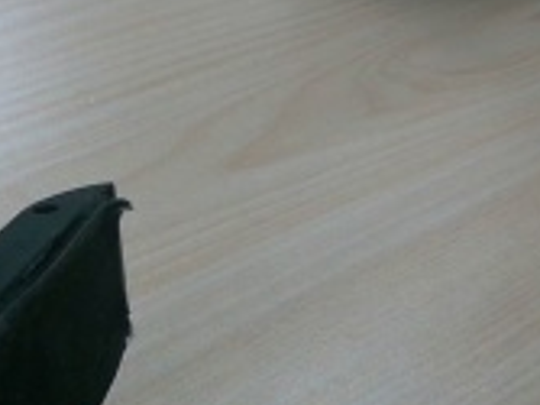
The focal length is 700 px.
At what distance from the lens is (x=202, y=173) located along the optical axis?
21.7cm

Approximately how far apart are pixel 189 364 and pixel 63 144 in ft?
0.300

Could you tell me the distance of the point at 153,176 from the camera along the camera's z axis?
216 millimetres

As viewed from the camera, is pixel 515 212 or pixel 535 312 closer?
pixel 535 312

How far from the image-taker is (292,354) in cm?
17.2

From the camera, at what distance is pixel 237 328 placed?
17.7cm

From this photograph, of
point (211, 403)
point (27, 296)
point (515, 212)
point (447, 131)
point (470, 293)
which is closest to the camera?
point (27, 296)

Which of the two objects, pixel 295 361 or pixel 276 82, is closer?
pixel 295 361

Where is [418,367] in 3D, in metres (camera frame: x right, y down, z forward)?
(0.036, 0.040, 0.169)

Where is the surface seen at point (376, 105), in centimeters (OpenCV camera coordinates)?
(3.8, -3.4, 24.1)

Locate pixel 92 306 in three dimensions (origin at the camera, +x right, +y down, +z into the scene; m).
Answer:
(-0.021, 0.013, 0.089)

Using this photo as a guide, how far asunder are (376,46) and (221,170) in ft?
0.296

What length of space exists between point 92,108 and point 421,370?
0.453 ft

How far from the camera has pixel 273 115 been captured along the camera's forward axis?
23.8 cm

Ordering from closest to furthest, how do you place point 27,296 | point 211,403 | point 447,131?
point 27,296, point 211,403, point 447,131

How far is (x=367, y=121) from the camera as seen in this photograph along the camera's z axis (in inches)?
9.27

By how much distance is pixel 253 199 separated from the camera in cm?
20.9

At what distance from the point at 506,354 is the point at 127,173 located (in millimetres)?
120

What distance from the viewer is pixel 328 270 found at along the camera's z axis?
0.624 ft

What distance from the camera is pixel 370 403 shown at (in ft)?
0.534

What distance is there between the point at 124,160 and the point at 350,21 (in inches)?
4.55

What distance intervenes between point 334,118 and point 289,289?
0.074 m
